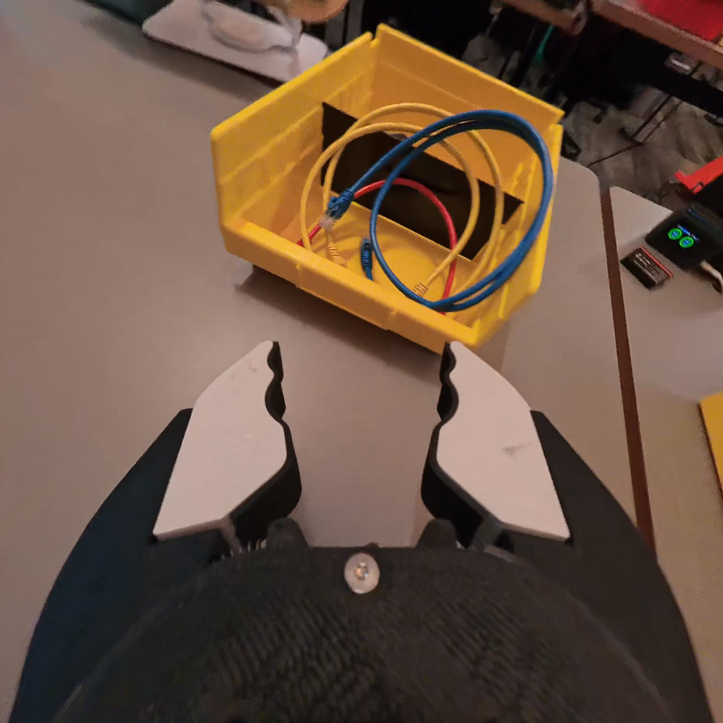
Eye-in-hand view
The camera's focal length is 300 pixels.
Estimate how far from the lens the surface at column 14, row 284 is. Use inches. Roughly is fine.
Roughly 8 in.
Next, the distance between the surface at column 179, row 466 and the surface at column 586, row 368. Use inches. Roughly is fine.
About 14 in.
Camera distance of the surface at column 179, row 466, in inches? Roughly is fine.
I'd estimate 3 in.
